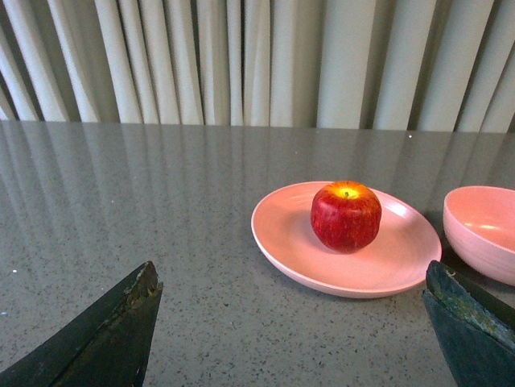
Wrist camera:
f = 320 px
Operator: Is there more horizontal room between the apple @ (346, 207) and the right edge of the photo than between it and the left edge?
[A] no
[B] yes
Robot: [A]
Operator: Facing the lens head-on, would the apple @ (346, 207) be off to your right or left?
[A] left
[B] right
Robot: [A]
